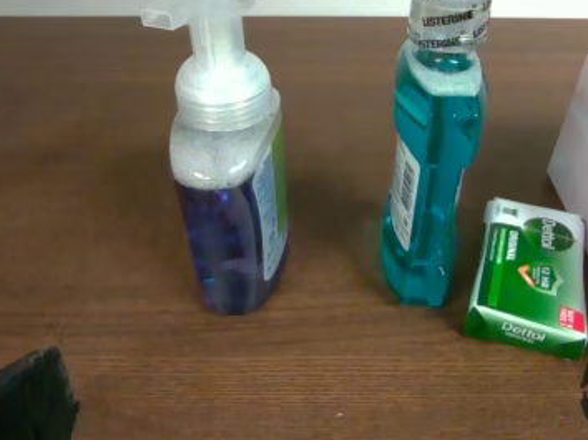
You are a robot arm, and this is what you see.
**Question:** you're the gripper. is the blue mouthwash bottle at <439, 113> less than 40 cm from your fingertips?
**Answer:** yes

